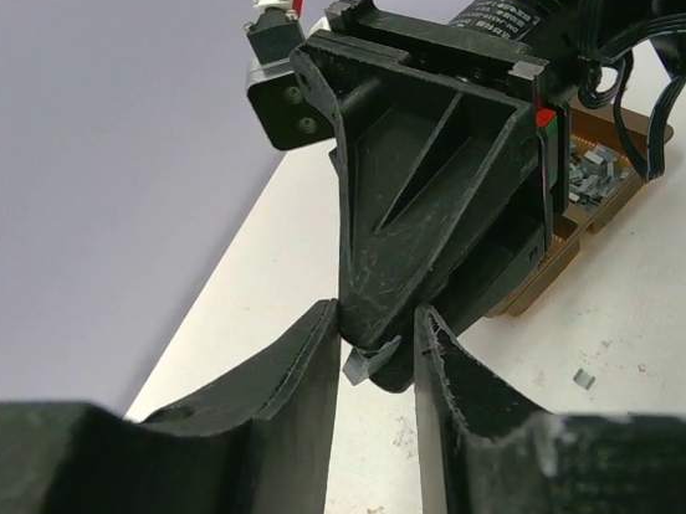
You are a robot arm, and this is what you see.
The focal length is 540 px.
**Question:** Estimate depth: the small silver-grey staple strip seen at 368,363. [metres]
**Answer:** Maybe 0.142 m.

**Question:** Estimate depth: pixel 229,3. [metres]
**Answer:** Maybe 0.690 m.

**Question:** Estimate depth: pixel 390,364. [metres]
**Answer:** Maybe 0.152 m.

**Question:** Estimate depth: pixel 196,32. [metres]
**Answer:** Maybe 0.662 m.

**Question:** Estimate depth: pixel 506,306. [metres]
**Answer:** Maybe 0.445 m.

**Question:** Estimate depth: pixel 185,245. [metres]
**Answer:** Maybe 0.699 m.

